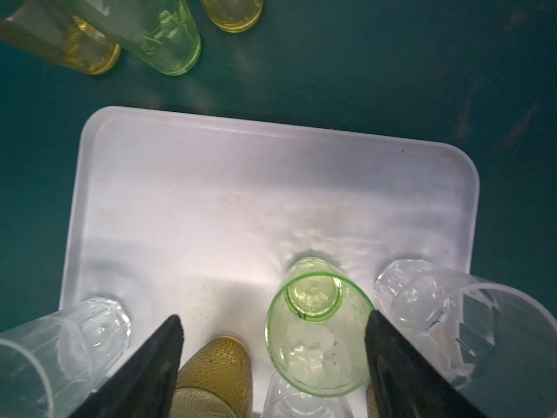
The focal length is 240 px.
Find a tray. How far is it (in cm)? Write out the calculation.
Position in the image: (222, 202)
Opposite edges: (254, 375), (284, 125)
Size in pixels = √((284 - 254)² + (375 - 125)²) = 252 px
Physical size ≈ 23.2 cm
Distance = focal length · physical size / size in pixels = 240 · 23.2 / 252 = 22.1 cm
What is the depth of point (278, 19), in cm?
23.7
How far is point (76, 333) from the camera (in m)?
0.192
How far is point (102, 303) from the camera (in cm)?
23.6
